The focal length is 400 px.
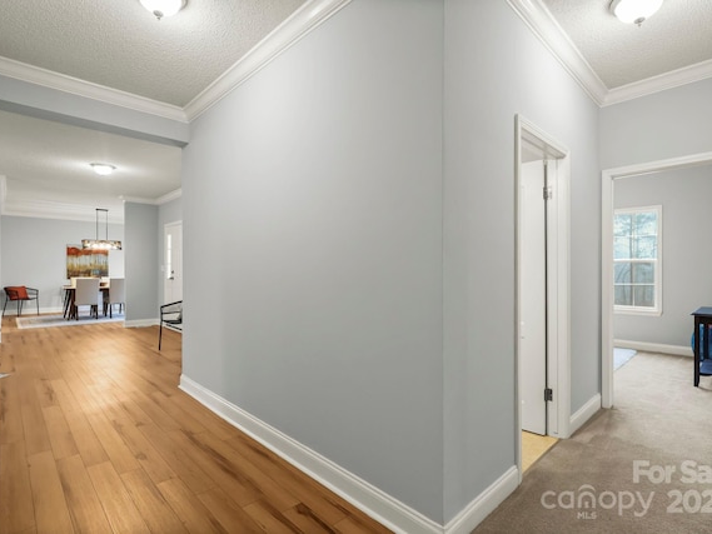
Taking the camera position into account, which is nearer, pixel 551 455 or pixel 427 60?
pixel 427 60

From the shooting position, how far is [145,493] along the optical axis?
2082 millimetres

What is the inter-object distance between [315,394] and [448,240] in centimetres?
117

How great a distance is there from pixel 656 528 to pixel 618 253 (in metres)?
4.94

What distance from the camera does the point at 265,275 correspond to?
8.64ft

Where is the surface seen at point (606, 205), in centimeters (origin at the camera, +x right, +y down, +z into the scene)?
(204, -50, 322)

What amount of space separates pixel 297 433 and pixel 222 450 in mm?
567

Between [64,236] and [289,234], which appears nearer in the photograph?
[289,234]

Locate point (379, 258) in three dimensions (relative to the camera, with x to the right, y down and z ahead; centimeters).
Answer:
(11, -4, 187)

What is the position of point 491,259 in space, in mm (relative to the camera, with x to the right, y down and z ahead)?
(652, -36, 1914)

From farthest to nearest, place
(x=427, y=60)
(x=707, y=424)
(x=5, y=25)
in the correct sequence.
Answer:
(x=707, y=424) → (x=5, y=25) → (x=427, y=60)

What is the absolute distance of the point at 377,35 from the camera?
6.14ft

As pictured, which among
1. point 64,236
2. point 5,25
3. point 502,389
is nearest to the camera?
point 502,389

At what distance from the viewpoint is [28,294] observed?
32.3 feet

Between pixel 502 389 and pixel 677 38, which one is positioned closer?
pixel 502 389

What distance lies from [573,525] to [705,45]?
295 centimetres

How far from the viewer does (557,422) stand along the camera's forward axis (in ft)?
8.80

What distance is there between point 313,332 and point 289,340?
0.26 m

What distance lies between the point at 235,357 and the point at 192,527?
1250 millimetres

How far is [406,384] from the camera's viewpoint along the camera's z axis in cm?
176

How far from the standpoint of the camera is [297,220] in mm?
2372

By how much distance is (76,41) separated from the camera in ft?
8.26

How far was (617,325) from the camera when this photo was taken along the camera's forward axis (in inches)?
224
